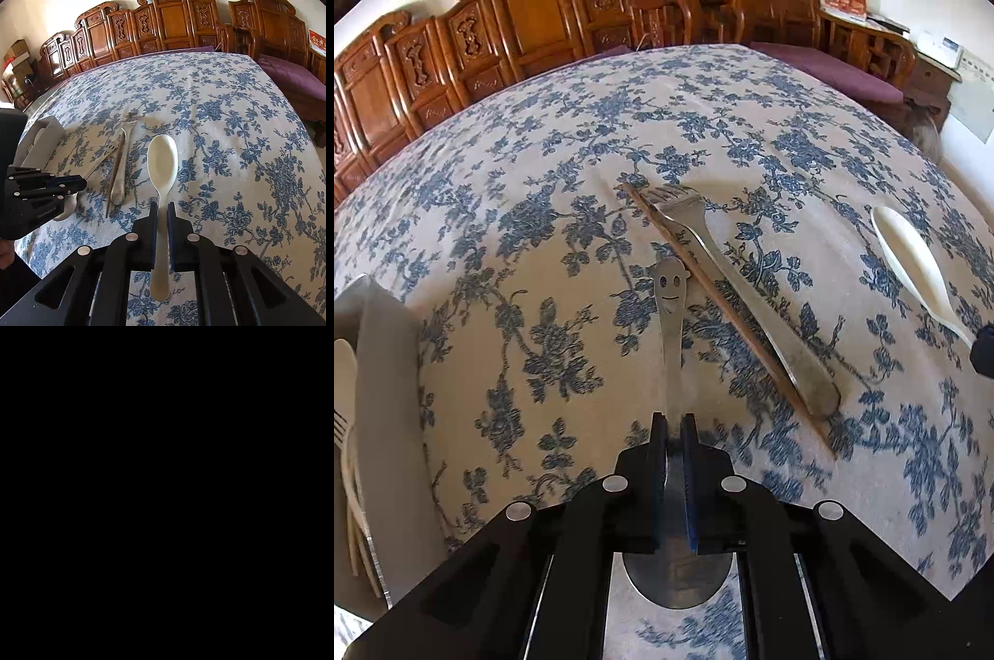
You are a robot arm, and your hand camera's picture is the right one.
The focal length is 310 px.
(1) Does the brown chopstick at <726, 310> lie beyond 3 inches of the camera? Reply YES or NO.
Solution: YES
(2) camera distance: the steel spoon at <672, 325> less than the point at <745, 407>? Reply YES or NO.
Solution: NO
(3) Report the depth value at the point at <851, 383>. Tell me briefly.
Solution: Roughly 5.2 inches from the viewpoint.
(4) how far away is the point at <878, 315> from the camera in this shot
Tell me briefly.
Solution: Close to 5.8 inches.
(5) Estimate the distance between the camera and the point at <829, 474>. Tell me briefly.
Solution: Somewhere near 4.5 inches.
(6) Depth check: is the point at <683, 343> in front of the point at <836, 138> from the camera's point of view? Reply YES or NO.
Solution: YES
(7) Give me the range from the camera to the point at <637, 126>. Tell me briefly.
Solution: 9.9 inches, roughly.
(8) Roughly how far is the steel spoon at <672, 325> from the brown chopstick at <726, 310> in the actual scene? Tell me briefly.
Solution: Just about 1.1 inches.
